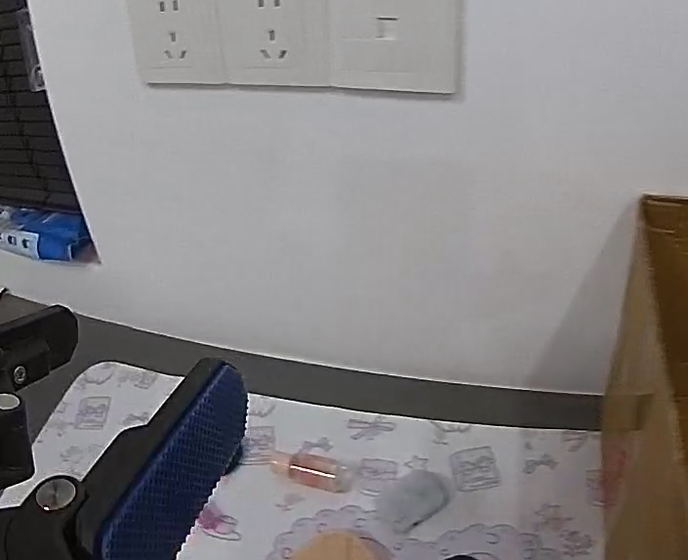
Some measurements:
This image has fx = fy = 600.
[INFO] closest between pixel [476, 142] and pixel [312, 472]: Pixel [476, 142]
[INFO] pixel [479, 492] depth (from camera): 44.9 centimetres
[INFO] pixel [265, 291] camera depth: 54.3 centimetres
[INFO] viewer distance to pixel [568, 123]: 35.4 centimetres
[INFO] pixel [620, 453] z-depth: 35.6 centimetres
